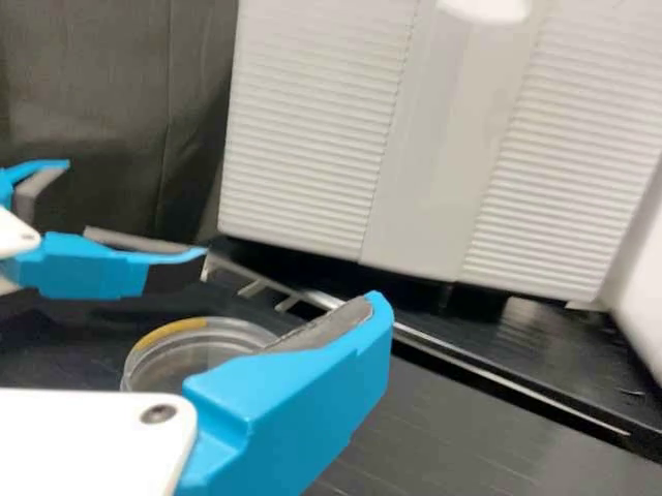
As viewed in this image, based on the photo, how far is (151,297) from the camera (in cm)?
35.8

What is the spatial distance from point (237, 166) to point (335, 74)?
4.39 inches

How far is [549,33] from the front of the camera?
0.339 m

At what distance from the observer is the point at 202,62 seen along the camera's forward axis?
713mm

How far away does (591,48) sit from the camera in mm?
341

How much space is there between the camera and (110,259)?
10.84 inches

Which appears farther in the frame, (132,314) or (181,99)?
(181,99)

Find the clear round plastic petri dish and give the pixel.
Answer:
[180, 352]

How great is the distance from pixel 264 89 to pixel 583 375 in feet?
1.192

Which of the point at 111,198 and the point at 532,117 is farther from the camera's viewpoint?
the point at 111,198

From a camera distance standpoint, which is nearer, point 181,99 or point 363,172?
point 363,172

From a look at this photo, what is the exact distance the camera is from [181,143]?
0.728 meters

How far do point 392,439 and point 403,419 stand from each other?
2.2 cm

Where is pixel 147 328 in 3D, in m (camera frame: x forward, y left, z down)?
(0.319, 0.130, 0.057)

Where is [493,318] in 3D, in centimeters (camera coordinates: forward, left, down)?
(46.5, -16.7, 7.4)

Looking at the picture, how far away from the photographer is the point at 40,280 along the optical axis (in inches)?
10.07

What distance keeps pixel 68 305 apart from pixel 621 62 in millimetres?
446

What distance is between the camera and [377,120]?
1.206ft
